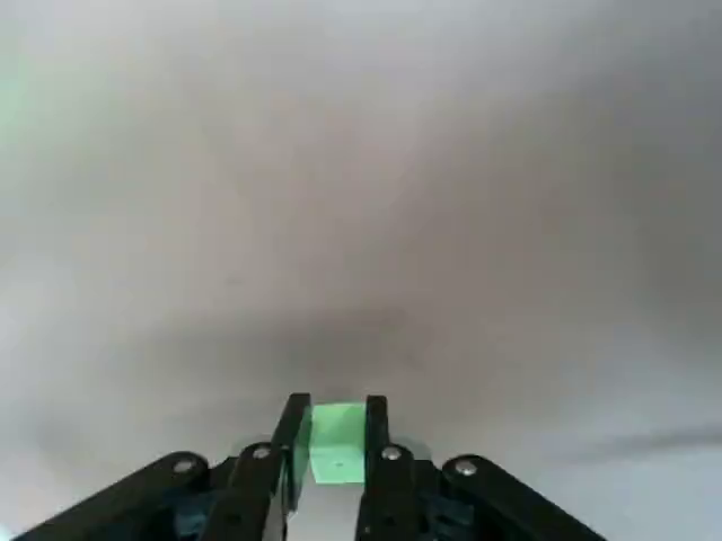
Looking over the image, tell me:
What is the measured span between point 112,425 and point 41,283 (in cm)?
10.3

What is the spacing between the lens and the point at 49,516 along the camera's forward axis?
0.384 metres

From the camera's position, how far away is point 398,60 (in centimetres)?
13.9

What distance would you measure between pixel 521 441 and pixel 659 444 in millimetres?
48

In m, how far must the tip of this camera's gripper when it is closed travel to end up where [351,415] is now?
0.005

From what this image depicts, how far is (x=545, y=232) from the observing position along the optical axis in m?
0.144

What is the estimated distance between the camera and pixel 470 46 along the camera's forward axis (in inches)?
5.15

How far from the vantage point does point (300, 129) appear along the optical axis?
0.160 metres

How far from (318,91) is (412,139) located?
3.7 centimetres

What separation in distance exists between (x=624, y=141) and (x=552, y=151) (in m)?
0.019

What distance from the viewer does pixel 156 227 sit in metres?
0.203

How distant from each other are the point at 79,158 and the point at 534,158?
0.200 m

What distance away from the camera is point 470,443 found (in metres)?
0.187

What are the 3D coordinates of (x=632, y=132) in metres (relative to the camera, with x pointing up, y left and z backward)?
(0.042, -0.077, -0.125)

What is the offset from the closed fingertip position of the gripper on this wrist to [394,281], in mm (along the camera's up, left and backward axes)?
(49, -20, -15)

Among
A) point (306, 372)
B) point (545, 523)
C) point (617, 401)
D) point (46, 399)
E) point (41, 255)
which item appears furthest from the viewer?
point (46, 399)

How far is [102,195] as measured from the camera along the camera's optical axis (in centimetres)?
20.8

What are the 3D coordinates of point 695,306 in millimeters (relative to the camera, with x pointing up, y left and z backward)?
(-9, -104, -136)

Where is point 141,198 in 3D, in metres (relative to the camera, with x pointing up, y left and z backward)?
(0.036, 0.101, -0.199)

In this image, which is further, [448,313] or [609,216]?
[448,313]

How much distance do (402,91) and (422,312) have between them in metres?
0.081

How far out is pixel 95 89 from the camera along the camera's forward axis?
0.186 metres

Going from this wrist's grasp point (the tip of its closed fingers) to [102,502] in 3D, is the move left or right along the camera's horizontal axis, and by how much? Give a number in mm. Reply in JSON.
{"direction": "left", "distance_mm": 46}

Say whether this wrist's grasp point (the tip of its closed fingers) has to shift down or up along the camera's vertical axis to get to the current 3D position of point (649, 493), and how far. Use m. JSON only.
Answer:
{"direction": "down", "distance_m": 0.032}

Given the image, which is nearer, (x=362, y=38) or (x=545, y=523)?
(x=545, y=523)

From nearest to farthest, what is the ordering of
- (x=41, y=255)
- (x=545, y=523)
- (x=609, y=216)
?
(x=545, y=523)
(x=609, y=216)
(x=41, y=255)

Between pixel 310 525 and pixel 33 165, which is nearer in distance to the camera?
pixel 33 165
